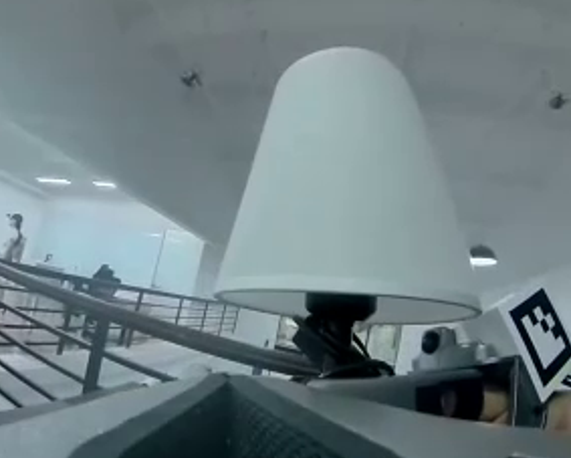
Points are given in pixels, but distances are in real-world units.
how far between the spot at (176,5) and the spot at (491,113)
3.74 m
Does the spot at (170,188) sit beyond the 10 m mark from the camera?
No
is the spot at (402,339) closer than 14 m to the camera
Yes
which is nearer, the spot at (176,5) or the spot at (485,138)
The spot at (176,5)
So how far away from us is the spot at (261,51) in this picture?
3.05 m
